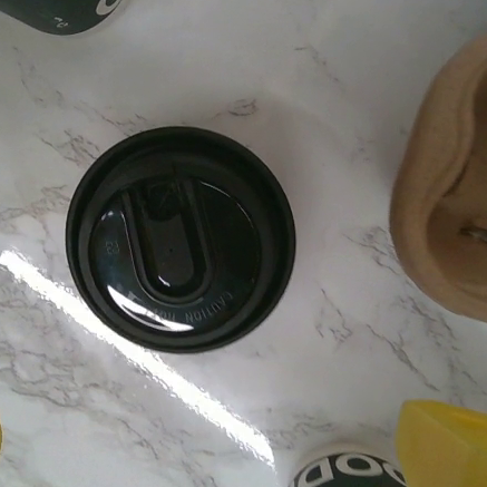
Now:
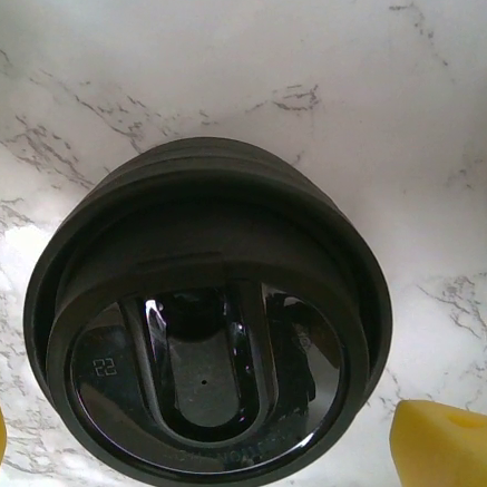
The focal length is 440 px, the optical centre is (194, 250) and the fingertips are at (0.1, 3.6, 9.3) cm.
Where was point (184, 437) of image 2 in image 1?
[161, 293]
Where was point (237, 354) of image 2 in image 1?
[189, 229]
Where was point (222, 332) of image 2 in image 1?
[179, 214]
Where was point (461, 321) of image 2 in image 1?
[382, 261]
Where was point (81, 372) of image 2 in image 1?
[98, 250]
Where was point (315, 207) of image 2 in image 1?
[240, 154]
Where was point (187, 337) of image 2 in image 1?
[159, 219]
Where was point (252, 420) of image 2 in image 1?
[203, 277]
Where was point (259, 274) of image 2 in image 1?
[196, 171]
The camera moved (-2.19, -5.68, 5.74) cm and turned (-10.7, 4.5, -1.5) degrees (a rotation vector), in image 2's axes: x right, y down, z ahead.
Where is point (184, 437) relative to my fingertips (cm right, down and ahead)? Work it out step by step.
Same point in image 1: (161, 293)
Lens distortion: small
With the camera's turn undone = (161, 293) rotated by (10.7, -4.5, 1.5) degrees = (126, 209)
Parallax in y = 209 - 437 = -228 px
Pixels from centre = 209 - 250 = -41 px
Depth = (focal length · move down - pixels from centre · move ahead) / parallax = (440 · (-5.68) - (-41) · 5.74) / (-228) = (-2499.2 - (-235.34)) / (-228) = -2263.86 / (-228) = 9.9 cm
Right of the camera = (x - centre x) · depth / focal length = (184 - 194) · 9.9 / 440 = -0.2 cm
Down from the camera = (y - centre y) · depth / focal length = (437 - 250) · 9.9 / 440 = 4.2 cm
Offset = (right, down, depth) - fingertips = (-0.2, 4.2, 9.9) - (0.1, 3.6, 9.3) = (-0.3, 0.6, 0.6) cm
Would the fingertips close on that exact spot? yes
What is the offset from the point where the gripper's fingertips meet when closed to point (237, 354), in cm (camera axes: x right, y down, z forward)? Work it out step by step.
Same point in image 1: (189, 229)
Lens distortion: small
With the camera's turn undone = (189, 229) rotated by (10.7, -4.5, 1.5) degrees = (155, 144)
Parallax in y = 144 - 354 = -210 px
Pixels from centre = 144 - 250 = -106 px
Depth = (focal length · move down - pixels from centre · move ahead) / parallax = (440 · (-5.68) - (-106) · 5.74) / (-210) = (-2499.2 - (-608.44)) / (-210) = -1890.76 / (-210) = 9.0 cm
Right of the camera = (x - centre x) · depth / focal length = (237 - 194) · 9.0 / 440 = 0.9 cm
Down from the camera = (y - centre y) · depth / focal length = (354 - 250) · 9.0 / 440 = 2.1 cm
Offset = (right, down, depth) - fingertips = (0.9, 2.1, 9.0) - (0.1, 3.6, 9.3) = (0.8, -1.5, -0.3) cm
Would the fingertips close on that exact spot? maybe
